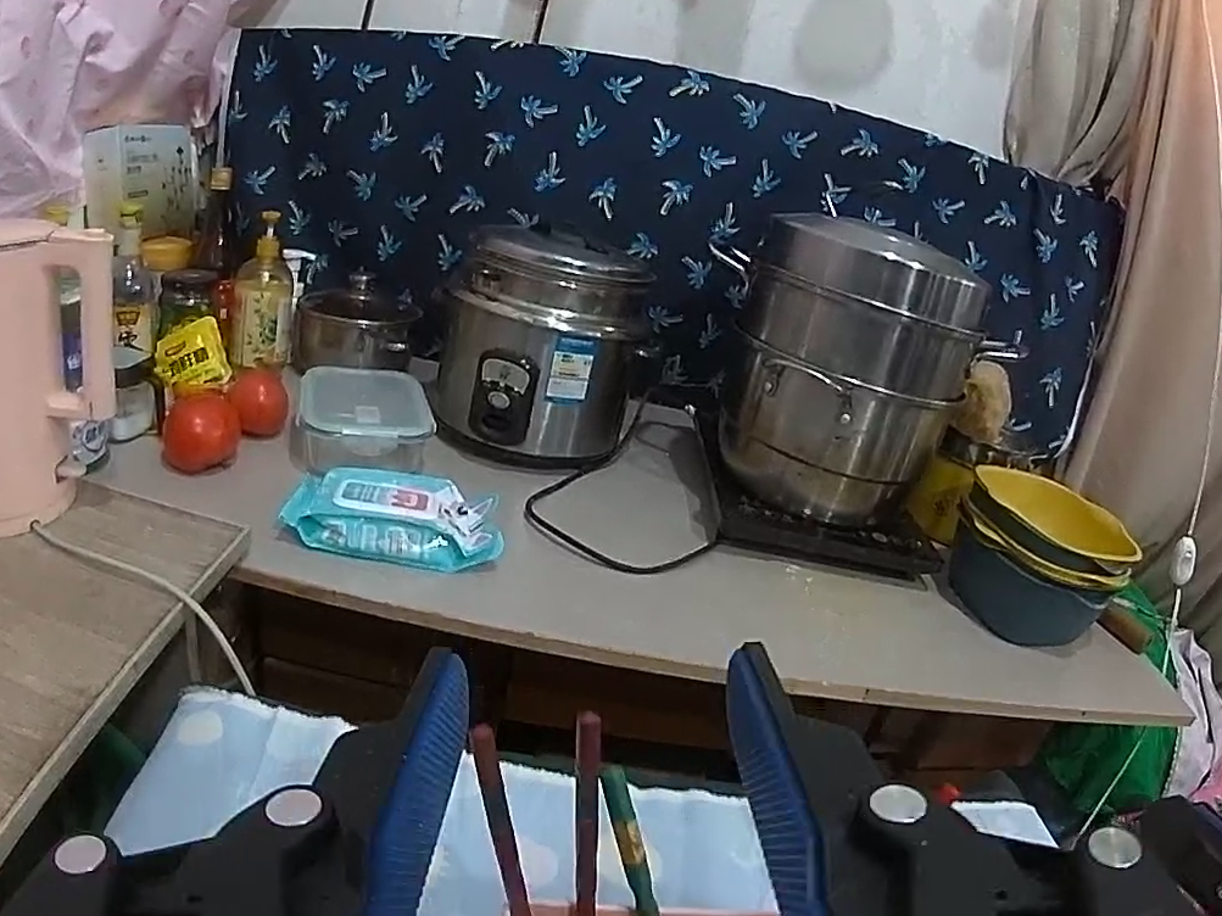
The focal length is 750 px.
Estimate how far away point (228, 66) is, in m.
0.948
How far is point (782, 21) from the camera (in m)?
1.017
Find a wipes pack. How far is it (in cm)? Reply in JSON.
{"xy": [392, 518], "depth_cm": 64.7}
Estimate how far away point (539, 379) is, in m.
0.834
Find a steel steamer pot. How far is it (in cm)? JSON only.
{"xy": [849, 372], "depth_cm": 75.0}
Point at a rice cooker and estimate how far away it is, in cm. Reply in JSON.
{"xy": [539, 359], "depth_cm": 82.8}
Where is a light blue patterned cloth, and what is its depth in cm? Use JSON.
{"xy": [252, 774], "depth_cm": 40.7}
